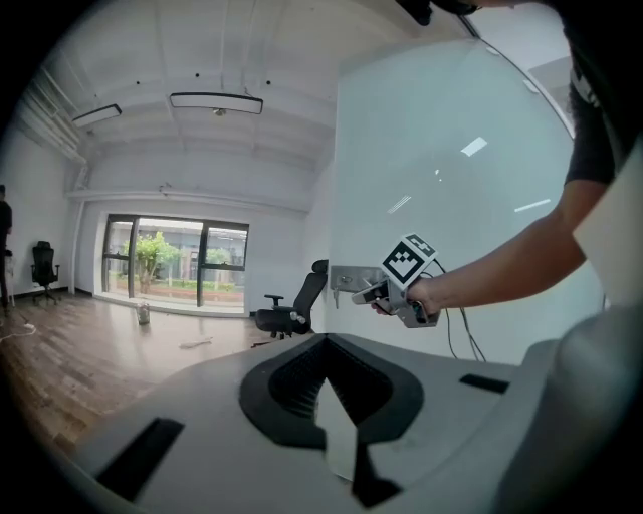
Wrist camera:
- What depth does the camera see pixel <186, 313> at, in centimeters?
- 220.7cm
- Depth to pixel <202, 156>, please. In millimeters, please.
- 2180mm
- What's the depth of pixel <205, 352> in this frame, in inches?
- 51.6in
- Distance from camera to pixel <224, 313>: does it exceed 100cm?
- yes
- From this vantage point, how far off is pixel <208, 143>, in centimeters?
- 215.9cm
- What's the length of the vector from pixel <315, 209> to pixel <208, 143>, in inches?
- 103.9in
